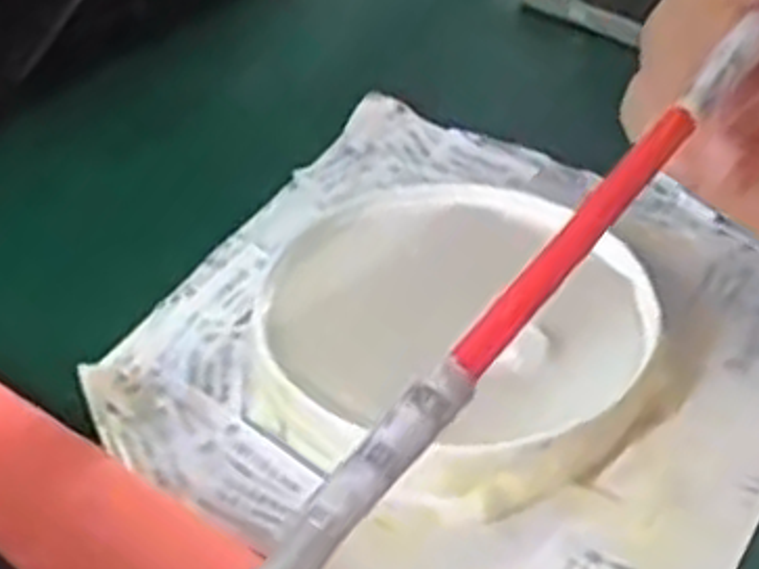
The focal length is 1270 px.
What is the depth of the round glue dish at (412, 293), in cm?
38.7
